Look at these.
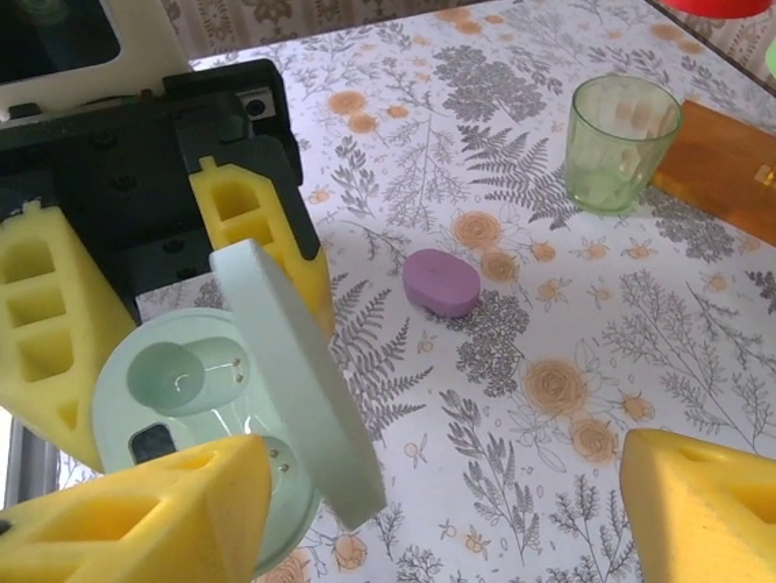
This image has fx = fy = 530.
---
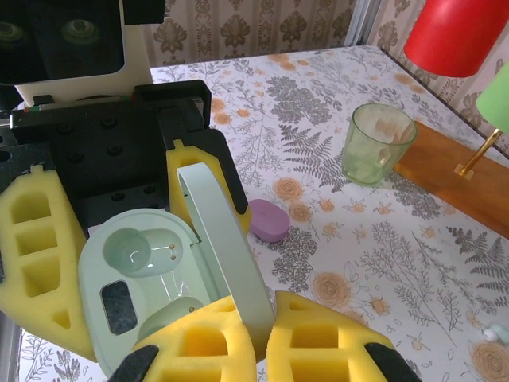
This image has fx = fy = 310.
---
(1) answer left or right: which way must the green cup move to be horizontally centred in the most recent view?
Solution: left
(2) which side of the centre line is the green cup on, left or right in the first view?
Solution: right
